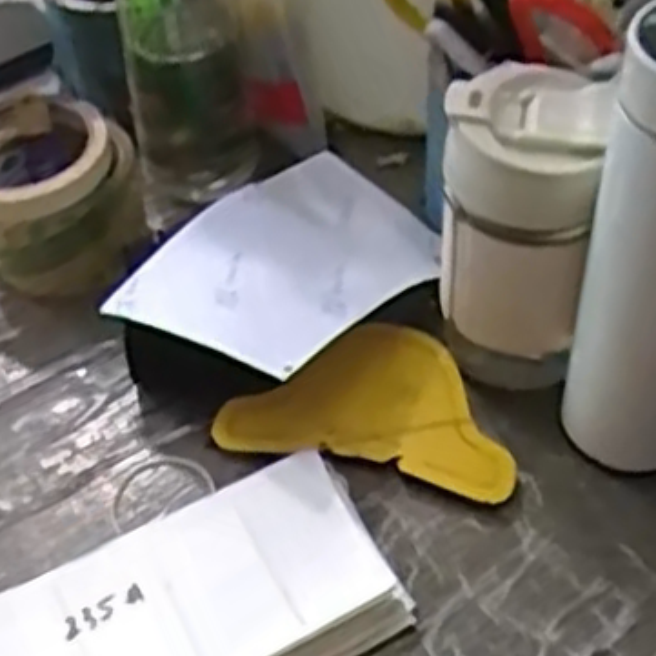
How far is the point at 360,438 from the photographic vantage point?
566 mm

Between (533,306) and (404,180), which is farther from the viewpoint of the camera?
(404,180)

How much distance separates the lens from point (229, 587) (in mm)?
502

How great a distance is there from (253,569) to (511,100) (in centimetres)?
23.8

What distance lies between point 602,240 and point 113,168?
27.7cm

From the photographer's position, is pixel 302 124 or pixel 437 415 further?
pixel 302 124

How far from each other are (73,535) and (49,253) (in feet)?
0.54

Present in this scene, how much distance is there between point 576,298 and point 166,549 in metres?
0.22

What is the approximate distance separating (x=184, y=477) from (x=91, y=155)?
0.604 feet

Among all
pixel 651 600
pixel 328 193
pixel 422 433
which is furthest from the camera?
pixel 328 193

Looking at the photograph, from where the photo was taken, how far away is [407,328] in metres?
0.61

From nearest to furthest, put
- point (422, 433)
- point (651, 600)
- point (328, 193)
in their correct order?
point (651, 600) < point (422, 433) < point (328, 193)

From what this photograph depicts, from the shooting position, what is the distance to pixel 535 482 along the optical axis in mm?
552

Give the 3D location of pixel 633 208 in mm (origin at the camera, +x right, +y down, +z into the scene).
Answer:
(122, -48, 457)

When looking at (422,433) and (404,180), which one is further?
(404,180)

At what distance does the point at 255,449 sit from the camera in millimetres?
566

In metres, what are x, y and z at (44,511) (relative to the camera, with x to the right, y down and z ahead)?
(-0.137, 0.089, 0.556)

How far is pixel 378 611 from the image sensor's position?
1.638 ft

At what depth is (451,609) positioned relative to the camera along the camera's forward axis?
0.51 metres

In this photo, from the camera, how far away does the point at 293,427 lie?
22.43 inches

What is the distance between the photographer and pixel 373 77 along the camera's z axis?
71.5 centimetres

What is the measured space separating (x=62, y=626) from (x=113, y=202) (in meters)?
0.24

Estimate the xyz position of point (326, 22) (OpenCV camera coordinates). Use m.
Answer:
(-0.001, -0.185, 0.682)
